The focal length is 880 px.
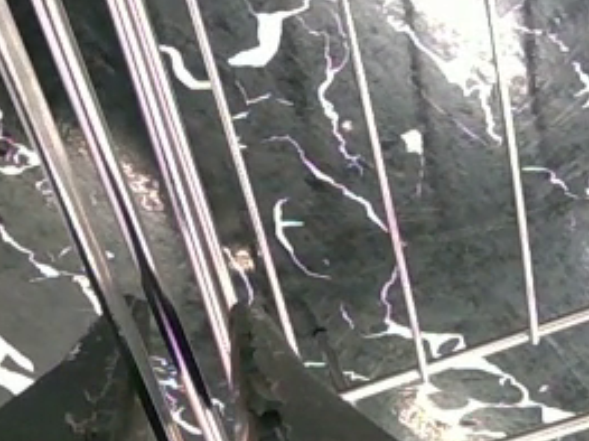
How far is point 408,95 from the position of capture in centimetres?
21.9

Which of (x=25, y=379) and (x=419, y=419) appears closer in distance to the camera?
(x=25, y=379)

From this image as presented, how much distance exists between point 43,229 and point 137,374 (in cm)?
10.8

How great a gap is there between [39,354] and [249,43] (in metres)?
0.10

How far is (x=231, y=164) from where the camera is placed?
216 millimetres

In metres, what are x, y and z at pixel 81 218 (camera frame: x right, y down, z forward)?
(-0.052, -0.001, 0.208)

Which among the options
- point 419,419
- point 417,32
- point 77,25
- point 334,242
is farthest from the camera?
point 419,419

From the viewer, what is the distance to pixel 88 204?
0.21 meters

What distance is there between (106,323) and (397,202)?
0.12m

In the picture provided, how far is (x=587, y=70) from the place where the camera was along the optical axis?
0.748 ft

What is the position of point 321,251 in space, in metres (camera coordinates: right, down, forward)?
(0.007, 0.008, 0.233)

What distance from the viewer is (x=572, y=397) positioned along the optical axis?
10.92 inches

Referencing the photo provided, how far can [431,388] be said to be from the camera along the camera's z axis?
26.3cm

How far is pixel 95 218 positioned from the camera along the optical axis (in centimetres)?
21.0

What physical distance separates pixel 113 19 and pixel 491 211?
113 mm

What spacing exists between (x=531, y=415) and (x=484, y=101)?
0.11 meters

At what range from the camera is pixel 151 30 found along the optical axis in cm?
19.1

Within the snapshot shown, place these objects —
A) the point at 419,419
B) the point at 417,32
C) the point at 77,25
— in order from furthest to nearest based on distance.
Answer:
the point at 419,419
the point at 417,32
the point at 77,25

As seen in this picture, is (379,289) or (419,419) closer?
(379,289)

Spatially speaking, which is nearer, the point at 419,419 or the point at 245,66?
the point at 245,66

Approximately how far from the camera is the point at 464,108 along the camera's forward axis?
0.736ft

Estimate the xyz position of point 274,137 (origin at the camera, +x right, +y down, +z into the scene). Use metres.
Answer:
(-0.005, -0.020, 0.216)

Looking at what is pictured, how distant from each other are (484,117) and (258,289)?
2.88 inches
